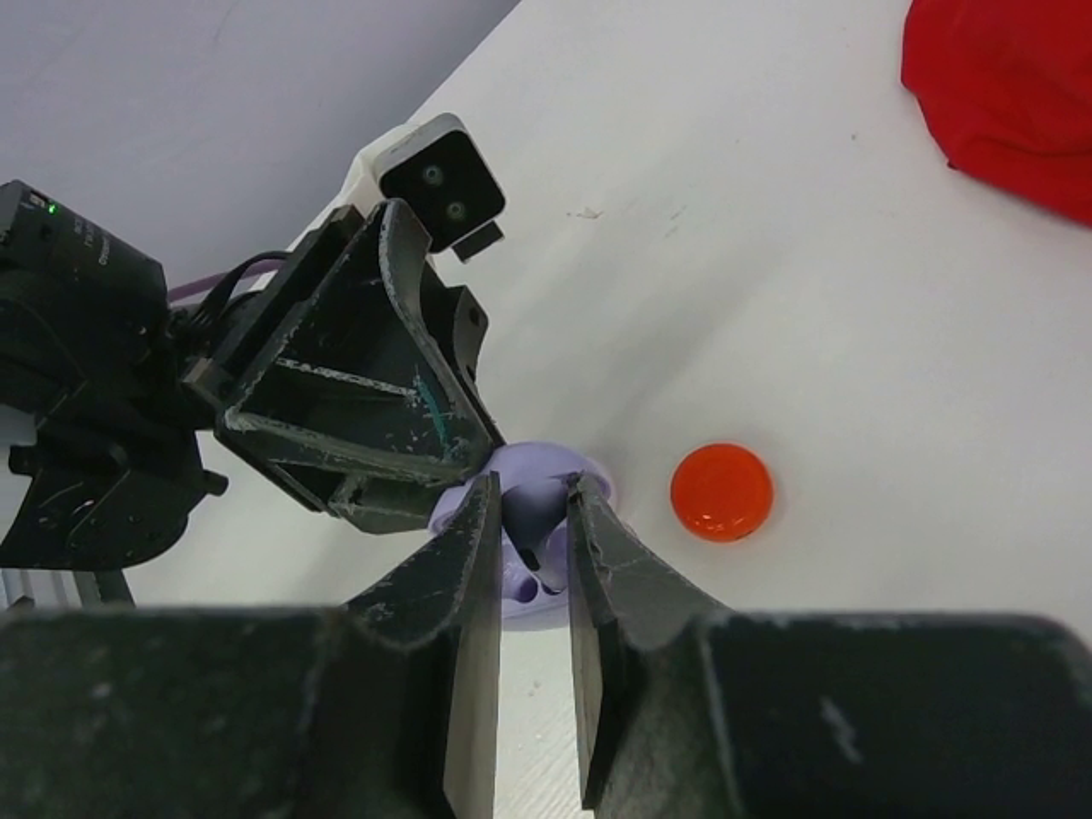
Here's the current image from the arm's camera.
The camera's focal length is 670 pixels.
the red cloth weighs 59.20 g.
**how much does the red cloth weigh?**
the red cloth weighs 59.20 g.

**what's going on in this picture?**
a gripper's dark fingers are closed around a purple object over a white surface, with another black robot gripper reaching in from the left.

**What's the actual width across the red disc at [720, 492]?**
My estimate is 0.048 m.

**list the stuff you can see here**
two black grippers, purple object, orange-red disc, red cloth, white table

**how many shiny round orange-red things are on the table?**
just one

